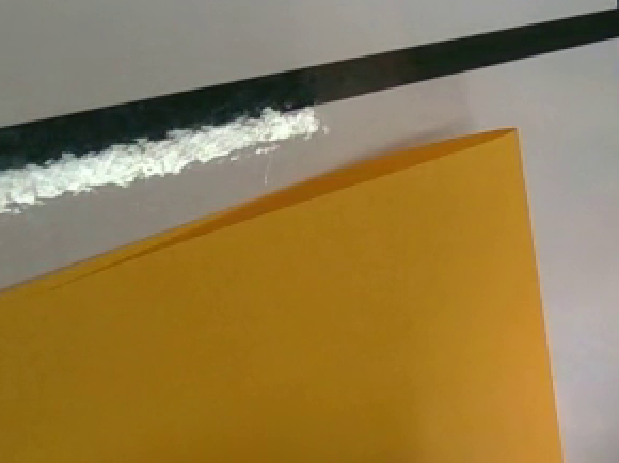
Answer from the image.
Depth check: is the spot at pixel (x=515, y=45) in front of the spot at pixel (x=92, y=263) from the camera's point of view? Answer yes or no. No.
How far apart are the spot at pixel (x=154, y=154) and the spot at pixel (x=92, y=263) in real space, point to point? Round it. Approximately 1 centimetre.
depth check: the spot at pixel (x=257, y=92) vs the spot at pixel (x=545, y=33), which is farther The spot at pixel (x=545, y=33).
What is the distance between the camera and the spot at pixel (x=75, y=120)? Round it. Approximately 8 centimetres.
